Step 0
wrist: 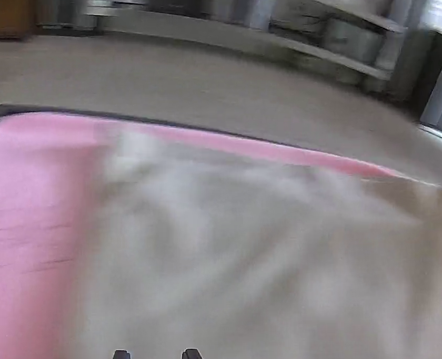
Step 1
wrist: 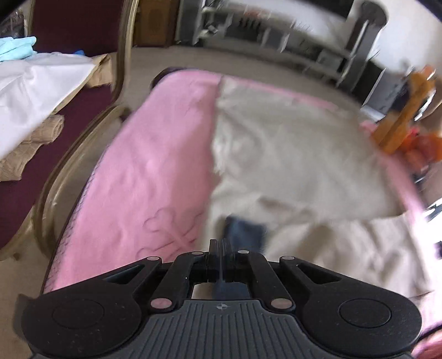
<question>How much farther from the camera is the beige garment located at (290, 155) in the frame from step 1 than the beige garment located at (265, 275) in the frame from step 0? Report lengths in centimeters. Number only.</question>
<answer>6.0</answer>
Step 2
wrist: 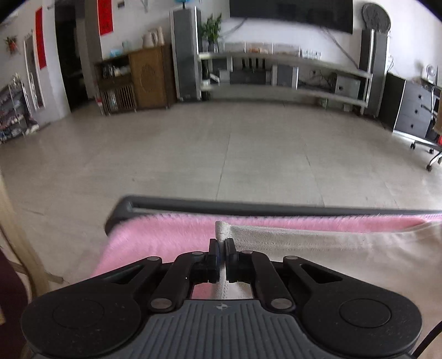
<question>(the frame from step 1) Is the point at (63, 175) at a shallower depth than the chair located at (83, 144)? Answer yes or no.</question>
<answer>Yes</answer>
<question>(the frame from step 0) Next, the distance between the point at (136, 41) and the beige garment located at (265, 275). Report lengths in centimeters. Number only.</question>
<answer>201.4</answer>
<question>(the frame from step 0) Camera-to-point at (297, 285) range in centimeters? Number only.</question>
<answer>25.1</answer>
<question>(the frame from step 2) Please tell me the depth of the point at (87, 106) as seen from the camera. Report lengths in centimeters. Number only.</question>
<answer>233.7</answer>
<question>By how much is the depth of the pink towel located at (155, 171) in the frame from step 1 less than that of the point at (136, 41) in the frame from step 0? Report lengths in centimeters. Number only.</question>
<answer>177.6</answer>
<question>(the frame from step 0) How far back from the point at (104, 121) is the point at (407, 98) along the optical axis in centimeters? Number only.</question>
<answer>186.6</answer>
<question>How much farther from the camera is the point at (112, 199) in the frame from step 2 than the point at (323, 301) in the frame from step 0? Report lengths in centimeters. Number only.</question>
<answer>61.8</answer>
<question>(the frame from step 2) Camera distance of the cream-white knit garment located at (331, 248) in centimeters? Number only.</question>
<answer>19.1</answer>
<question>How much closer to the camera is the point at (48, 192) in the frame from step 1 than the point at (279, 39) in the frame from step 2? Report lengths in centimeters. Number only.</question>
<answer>128.5</answer>
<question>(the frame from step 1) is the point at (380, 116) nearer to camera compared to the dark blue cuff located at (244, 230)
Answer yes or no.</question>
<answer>No</answer>
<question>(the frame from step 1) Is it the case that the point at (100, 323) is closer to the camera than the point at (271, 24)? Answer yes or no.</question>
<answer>Yes</answer>
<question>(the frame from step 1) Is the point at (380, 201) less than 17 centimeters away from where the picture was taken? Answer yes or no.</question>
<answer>No</answer>
